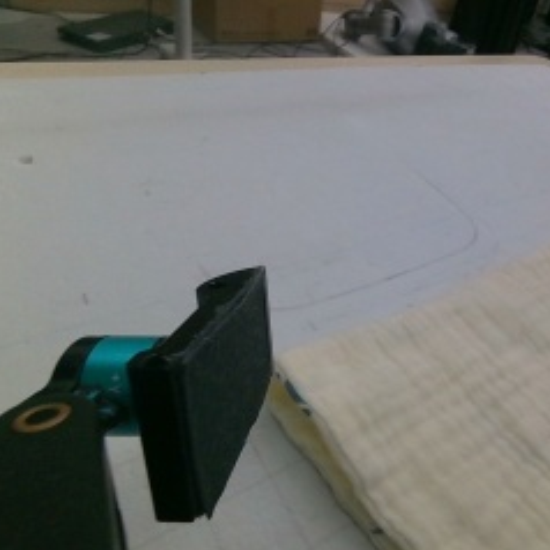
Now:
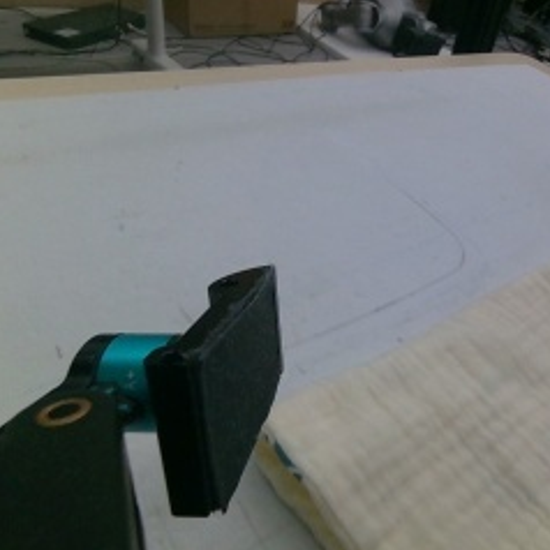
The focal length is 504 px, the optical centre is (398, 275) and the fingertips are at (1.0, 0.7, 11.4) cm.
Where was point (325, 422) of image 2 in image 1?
[335, 368]
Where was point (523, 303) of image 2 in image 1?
[533, 276]
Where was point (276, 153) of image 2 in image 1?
[295, 135]
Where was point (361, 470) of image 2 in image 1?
[368, 412]
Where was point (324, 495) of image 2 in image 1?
[332, 429]
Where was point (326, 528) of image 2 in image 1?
[333, 464]
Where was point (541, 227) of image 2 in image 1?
out of view
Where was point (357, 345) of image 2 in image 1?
[368, 305]
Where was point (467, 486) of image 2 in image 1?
[471, 436]
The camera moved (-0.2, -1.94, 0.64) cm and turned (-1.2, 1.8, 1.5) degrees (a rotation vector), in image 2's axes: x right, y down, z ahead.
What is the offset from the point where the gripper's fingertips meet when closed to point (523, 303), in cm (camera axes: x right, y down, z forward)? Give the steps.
In image 1: (533, 276)
Lens distortion: small
Without the rotation = (533, 276) rotated by (1.2, -1.8, -1.5) degrees = (516, 262)
Disparity in y = 262 − 303 = -41 px
Pixels from centre = 262 − 275 = -13 px
Depth = (focal length × move down − pixels from centre × move ahead) / disparity = (504 × (-1.94) − (-13) × 0.64) / (-41) = (-977.76 − (-8.32)) / (-41) = -969.44 / (-41) = 23.6 cm
Right of the camera = (x − centre x) × depth / focal length = (523 − 398) × 23.6 / 504 = 5.9 cm
Down from the camera = (y − centre y) × depth / focal length = (303 − 275) × 23.6 / 504 = 1.3 cm
From the fingertips = (right, down, depth) − fingertips = (5.9, 1.3, 23.6) − (1.0, 0.7, 11.4) = (4.9, 0.6, 12.2) cm
Is that point where the fingertips would close? no
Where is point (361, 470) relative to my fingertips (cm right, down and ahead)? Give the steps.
In image 1: (368, 412)
Lens distortion: small
Without the rotation = (368, 412) rotated by (1.2, -1.8, -1.5) degrees = (356, 402)
Disparity in y = 402 − 470 = -68 px
Pixels from centre = 402 − 275 = 127 px
Depth = (focal length × move down − pixels from centre × move ahead) / disparity = (504 × (-1.94) − 127 × 0.64) / (-68) = (-977.76 − 81.28) / (-68) = -1059.04 / (-68) = 15.6 cm
Right of the camera = (x − centre x) × depth / focal length = (361 − 398) × 15.6 / 504 = -1.1 cm
Down from the camera = (y − centre y) × depth / focal length = (470 − 275) × 15.6 / 504 = 6.0 cm
From the fingertips = (right, down, depth) − fingertips = (-1.1, 6.0, 15.6) − (1.0, 0.7, 11.4) = (-2.1, 5.3, 4.2) cm
Is that point where the fingertips would close? no
